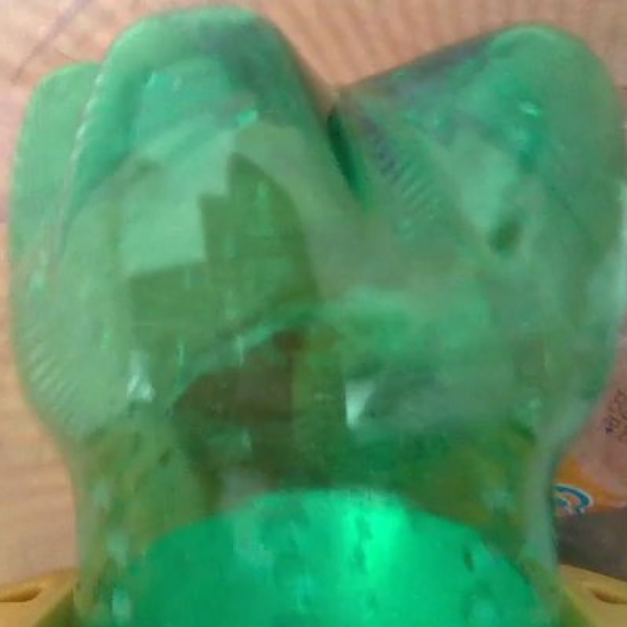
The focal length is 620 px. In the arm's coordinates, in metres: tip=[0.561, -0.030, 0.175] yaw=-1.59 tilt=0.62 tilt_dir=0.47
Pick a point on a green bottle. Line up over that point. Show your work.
Green bottle: at (315, 390)
Where the gripper would land: (315, 593)
Gap right in the picture ≈ 0.009 m
Gap up in the picture ≈ 0.029 m
Picture right, in the arm's axes = (cos(yaw), sin(yaw)) = (cos(-1.59), sin(-1.59)) = (-0.019, -1.000)
Picture up, in the arm's axes = (-sin(yaw), cos(yaw)) = (1.000, -0.019)
Move = gap right · picture right + gap up · picture up = 0.009 · (-0.019, -1.000) + 0.029 · (1.000, -0.019) = (0.029, -0.010) m
New position = tip + move = (0.561, -0.030) + (0.029, -0.010) = (0.590, -0.040) m
Distance to move = √(0.029² + (-0.010)²) = 0.031 m
Lined up before the move (within 0.02 m)? 0.031 ≥ 0.02, so no
